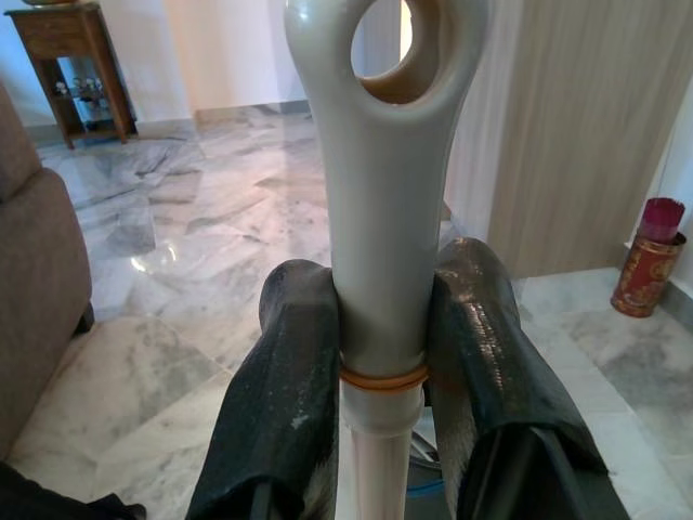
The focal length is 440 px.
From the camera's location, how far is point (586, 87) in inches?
39.50

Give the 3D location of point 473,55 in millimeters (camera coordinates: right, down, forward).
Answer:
(19, -31, 67)

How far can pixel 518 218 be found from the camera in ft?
3.912

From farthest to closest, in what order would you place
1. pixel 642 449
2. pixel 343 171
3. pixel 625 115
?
pixel 625 115 > pixel 642 449 > pixel 343 171

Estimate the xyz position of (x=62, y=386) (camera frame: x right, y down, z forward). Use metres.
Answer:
(-0.702, 0.308, 1.065)

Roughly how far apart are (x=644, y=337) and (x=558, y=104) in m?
0.616

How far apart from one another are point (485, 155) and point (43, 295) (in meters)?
1.104

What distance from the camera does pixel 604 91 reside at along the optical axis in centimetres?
101.6

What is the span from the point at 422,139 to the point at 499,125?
43.24 inches

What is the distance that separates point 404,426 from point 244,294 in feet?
4.145

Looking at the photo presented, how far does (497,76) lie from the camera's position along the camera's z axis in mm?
1048

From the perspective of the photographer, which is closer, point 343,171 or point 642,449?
point 343,171

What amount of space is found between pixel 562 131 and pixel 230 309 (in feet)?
3.251

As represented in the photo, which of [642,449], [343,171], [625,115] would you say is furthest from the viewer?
[625,115]

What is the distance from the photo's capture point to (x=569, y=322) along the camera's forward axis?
115.8 centimetres

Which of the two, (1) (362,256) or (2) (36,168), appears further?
(2) (36,168)

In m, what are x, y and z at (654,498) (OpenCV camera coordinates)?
(0.554, 0.439, 0.810)

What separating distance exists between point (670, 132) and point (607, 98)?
0.733 feet

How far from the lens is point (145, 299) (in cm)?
132.2

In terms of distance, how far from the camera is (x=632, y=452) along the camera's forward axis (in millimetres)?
871

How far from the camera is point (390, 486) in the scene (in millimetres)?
128

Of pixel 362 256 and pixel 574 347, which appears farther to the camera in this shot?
pixel 574 347

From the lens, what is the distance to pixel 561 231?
48.78 inches
